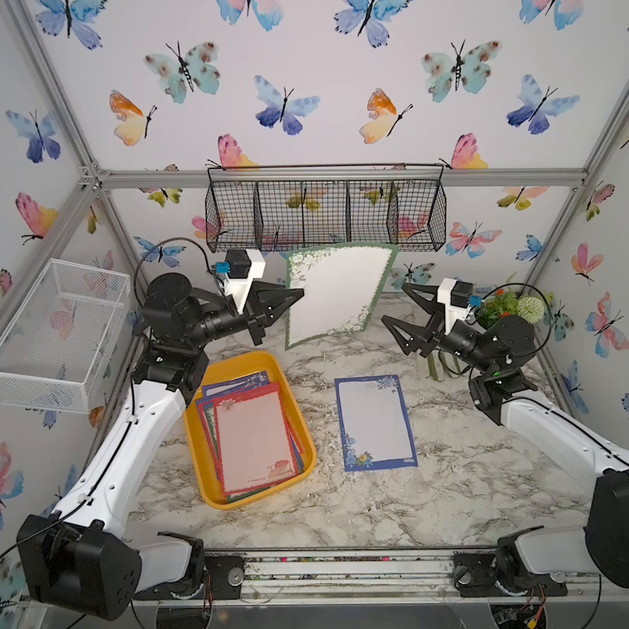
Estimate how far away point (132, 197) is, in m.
1.01
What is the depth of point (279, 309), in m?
0.62
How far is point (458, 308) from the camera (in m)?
0.61
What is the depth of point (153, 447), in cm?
48.6
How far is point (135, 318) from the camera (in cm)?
122.1
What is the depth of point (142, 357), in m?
0.56
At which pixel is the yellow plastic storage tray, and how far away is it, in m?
(254, 363), 0.999 m
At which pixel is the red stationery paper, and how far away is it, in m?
(249, 423), 1.301 m
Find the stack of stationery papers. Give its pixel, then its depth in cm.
(246, 424), 129.5 cm
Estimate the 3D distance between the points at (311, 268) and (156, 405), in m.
0.29
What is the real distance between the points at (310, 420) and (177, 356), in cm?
48.8
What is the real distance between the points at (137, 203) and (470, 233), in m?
0.90
